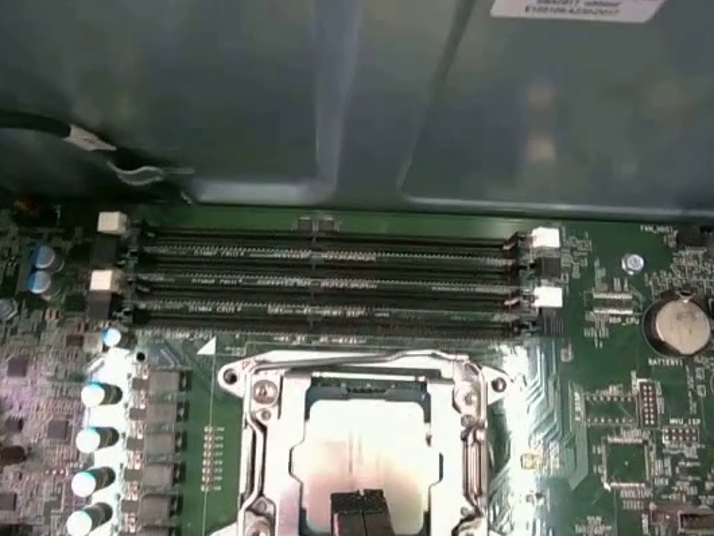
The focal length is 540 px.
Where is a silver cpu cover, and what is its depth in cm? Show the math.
Position in the image: (275, 442)
Endpoints: (241, 455), (488, 455)
Apparent size = 488 − 241 = 247 px
Physical size ≈ 8.3 cm
Depth = focal length × physical size / apparent size = 540 × 8.3 / 247 = 18.1 cm
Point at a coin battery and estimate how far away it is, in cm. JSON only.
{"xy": [680, 325], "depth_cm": 18.9}
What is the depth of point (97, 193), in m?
0.191
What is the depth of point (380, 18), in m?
0.103
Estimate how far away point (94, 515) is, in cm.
17.3
